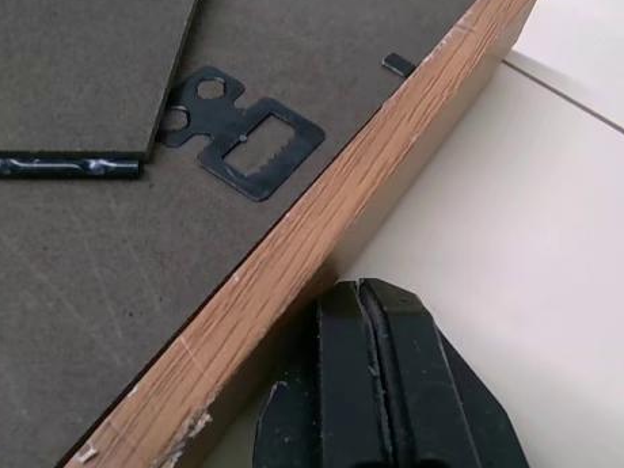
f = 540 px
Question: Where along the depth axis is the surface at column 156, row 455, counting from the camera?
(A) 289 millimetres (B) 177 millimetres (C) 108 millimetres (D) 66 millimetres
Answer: D

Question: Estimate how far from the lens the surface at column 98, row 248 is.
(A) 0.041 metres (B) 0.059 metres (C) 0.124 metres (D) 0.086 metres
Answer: D

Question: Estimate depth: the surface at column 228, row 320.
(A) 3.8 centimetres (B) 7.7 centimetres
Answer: B

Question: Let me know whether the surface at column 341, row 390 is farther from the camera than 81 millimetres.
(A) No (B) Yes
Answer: A

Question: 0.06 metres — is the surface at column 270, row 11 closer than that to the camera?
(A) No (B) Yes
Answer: A

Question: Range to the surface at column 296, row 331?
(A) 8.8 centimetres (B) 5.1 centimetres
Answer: A

